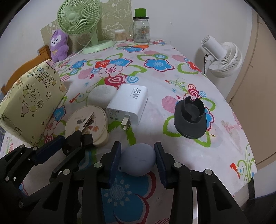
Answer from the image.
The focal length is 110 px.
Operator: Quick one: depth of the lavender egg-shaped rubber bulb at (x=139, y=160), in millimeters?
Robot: Approx. 96 millimeters.
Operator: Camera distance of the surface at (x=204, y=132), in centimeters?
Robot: Approx. 13.0 centimeters.
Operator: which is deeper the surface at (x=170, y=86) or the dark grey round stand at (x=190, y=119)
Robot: The surface at (x=170, y=86).
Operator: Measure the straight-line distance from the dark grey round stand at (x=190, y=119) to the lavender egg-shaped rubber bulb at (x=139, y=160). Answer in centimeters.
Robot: Approx. 9.2 centimeters.
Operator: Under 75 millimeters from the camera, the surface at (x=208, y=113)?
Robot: No.
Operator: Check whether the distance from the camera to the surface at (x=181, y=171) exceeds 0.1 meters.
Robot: No.
